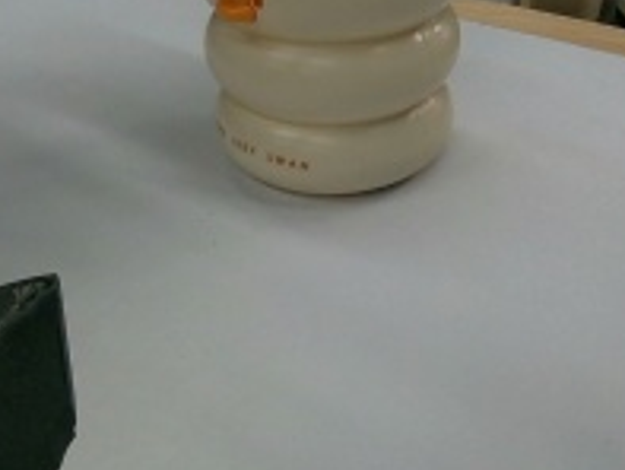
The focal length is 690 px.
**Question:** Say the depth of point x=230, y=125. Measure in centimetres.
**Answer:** 28.3 cm

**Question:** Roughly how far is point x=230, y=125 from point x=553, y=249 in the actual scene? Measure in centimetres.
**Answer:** 13.6 cm

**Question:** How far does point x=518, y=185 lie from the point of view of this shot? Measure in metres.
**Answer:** 0.287 m

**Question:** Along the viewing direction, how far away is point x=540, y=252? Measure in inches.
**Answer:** 9.9 in

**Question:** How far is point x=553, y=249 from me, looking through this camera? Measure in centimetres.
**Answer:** 25.2 cm

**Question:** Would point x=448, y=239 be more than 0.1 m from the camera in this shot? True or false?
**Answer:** True

